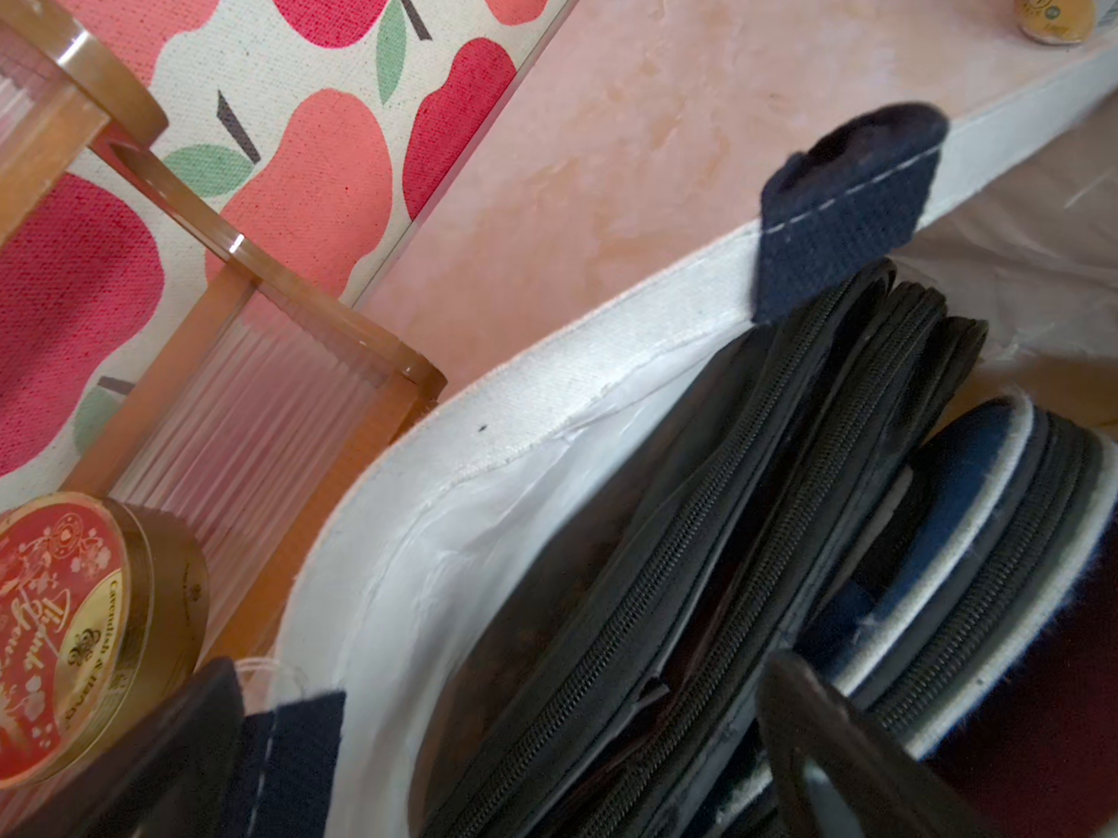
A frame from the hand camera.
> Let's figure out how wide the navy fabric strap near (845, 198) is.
~23 mm
